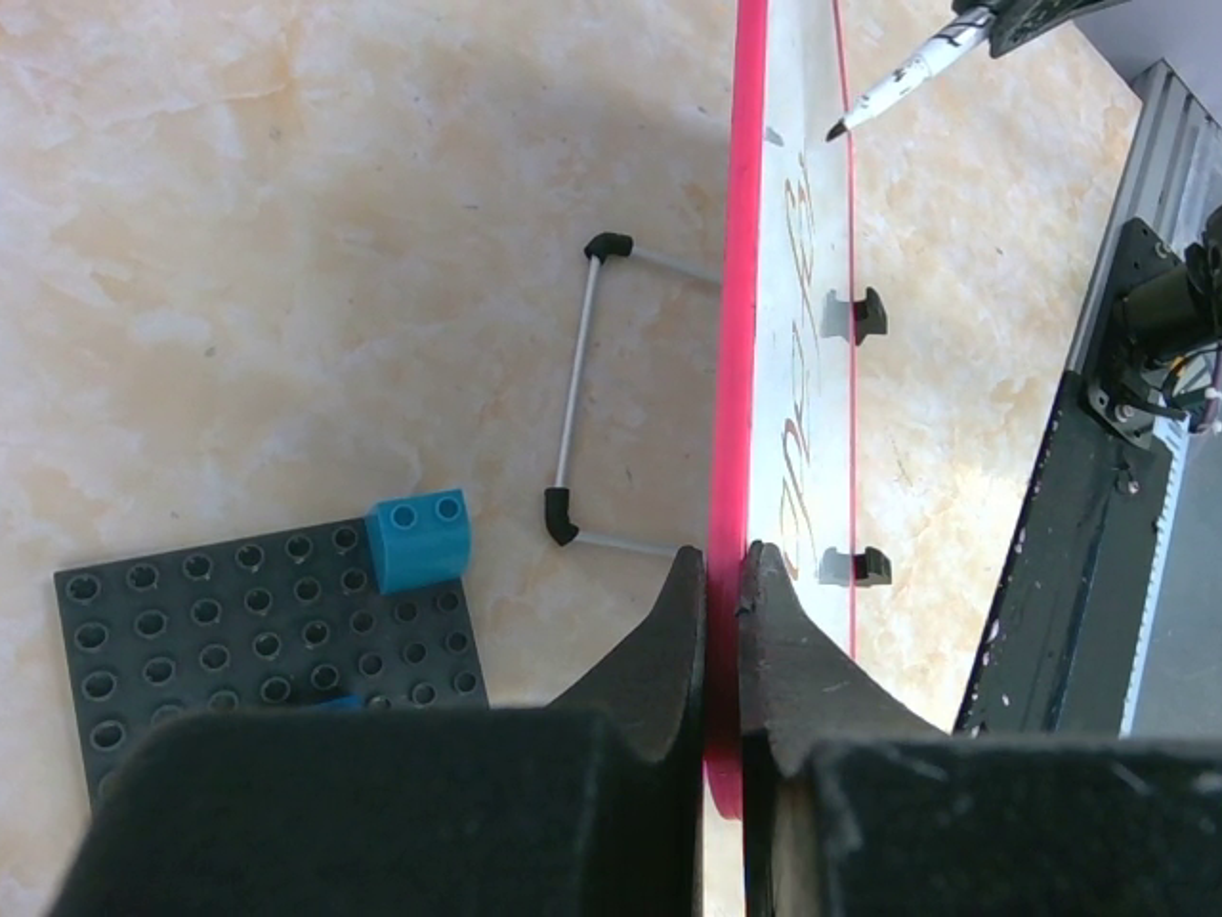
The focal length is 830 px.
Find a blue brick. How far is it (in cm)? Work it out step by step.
Pixel: (415, 524)
Edges: (372, 550), (468, 530)
Size in pixels = sqrt((468 - 372)**2 + (550 - 530)**2) = 98 px
Actual size ~ 3.4 cm
Depth = focal length * actual size / size in pixels = 830 * 3.4 / 98 = 28.8 cm
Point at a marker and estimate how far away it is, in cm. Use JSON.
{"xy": [921, 71], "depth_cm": 24.3}
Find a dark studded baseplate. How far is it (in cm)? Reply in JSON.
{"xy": [252, 621], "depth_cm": 29.1}
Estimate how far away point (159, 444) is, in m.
0.30
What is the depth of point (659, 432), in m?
0.40
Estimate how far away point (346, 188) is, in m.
0.35
